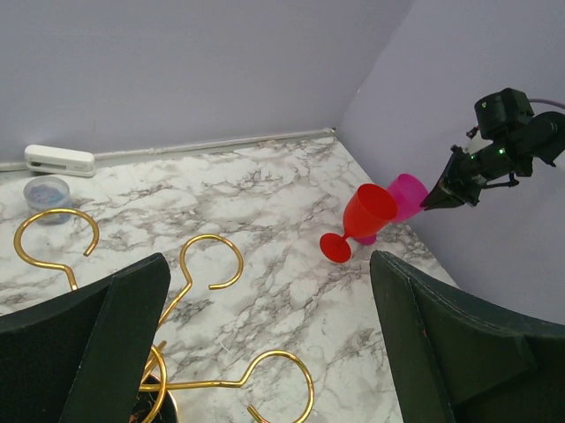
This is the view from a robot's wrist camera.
1. The small bluish cup at x=46, y=189 — depth?
0.524 m.
2. The surface at x=209, y=117 and the surface at x=120, y=208: which is further from the camera?
My answer is the surface at x=209, y=117.
3. What distance separates the small bluish cup at x=46, y=189 from the surface at x=184, y=190?
Roughly 0.233 m.
4. Does the camera see the surface at x=130, y=353 at a greater distance than the surface at x=184, y=190?
No
5. What's the camera's distance to the surface at x=54, y=231?
Roughly 0.541 m from the viewpoint.
6. Say whether the surface at x=457, y=214 is located less than 1.4 m from the camera that shot this.
Yes
7. Give the depth of the surface at x=315, y=321 relative to the camera.
It's roughly 0.616 m from the lens.
8. Let me check the distance from the surface at x=54, y=231 to the surface at x=130, y=353.
Best guess: 0.534 m.
